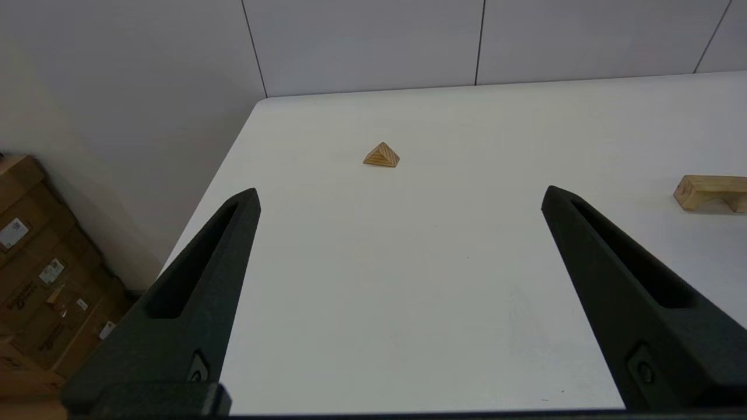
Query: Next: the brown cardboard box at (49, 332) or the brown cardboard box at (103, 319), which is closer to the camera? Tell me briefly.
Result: The brown cardboard box at (49, 332) is the nearer one.
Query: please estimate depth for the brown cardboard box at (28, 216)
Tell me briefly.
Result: Its depth is about 867mm.
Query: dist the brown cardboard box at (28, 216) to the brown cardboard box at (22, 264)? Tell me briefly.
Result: Close to 112mm.
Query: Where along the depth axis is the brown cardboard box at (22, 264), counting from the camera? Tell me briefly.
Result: Close to 855mm.
